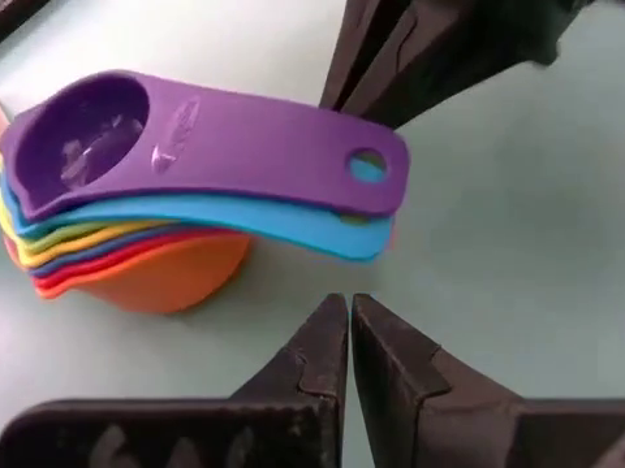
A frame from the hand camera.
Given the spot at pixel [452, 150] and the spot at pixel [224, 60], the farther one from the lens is the spot at pixel [224, 60].
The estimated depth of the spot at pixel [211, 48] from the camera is 10in.
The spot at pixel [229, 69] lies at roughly 10in from the camera.
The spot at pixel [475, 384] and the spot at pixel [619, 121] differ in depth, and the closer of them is the spot at pixel [475, 384].
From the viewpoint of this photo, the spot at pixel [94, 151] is 6in away.
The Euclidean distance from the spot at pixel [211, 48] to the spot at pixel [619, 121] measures 9in.
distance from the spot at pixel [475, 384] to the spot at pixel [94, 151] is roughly 6in
